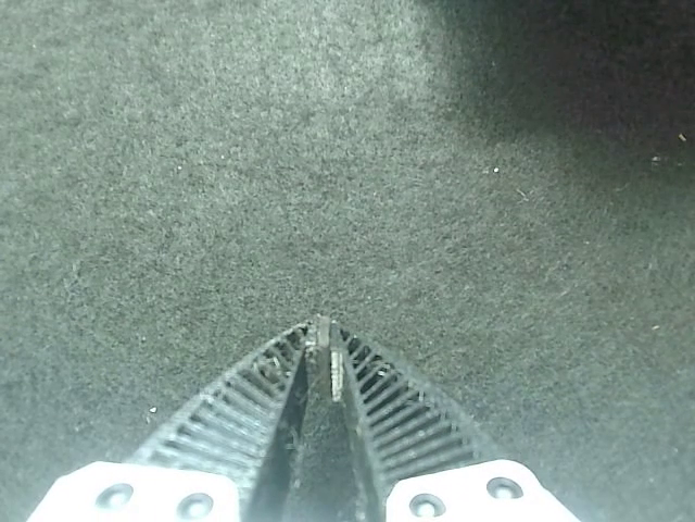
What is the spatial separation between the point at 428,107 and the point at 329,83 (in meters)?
0.03

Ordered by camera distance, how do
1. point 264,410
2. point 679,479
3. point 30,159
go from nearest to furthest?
point 264,410, point 679,479, point 30,159

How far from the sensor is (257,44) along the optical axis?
0.517 feet

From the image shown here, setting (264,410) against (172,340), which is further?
(172,340)

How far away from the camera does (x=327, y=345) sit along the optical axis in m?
0.12

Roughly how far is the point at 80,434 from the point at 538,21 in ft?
0.61

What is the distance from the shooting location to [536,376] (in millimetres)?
135

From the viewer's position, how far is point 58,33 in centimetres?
16.9

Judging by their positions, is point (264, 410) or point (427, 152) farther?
point (427, 152)

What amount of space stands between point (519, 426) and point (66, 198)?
0.15 metres

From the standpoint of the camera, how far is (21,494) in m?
0.15

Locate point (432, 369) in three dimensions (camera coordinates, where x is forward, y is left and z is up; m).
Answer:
(0.139, -0.025, -0.033)

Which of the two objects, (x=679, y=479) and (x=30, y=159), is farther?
(x=30, y=159)

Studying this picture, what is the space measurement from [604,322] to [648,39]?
0.269 ft

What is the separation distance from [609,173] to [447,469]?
9.9cm

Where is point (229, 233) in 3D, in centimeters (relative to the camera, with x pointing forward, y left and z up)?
(15.1, 3.5, 0.6)

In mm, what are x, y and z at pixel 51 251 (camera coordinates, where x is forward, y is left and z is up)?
(159, 93, 1)

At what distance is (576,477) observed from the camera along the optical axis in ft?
0.43

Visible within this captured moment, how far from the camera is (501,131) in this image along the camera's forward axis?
0.14 meters

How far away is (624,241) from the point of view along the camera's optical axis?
136mm

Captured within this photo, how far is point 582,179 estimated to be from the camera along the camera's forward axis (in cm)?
14.0

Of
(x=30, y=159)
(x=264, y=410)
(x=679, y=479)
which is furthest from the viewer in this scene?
(x=30, y=159)

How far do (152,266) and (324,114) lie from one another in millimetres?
71
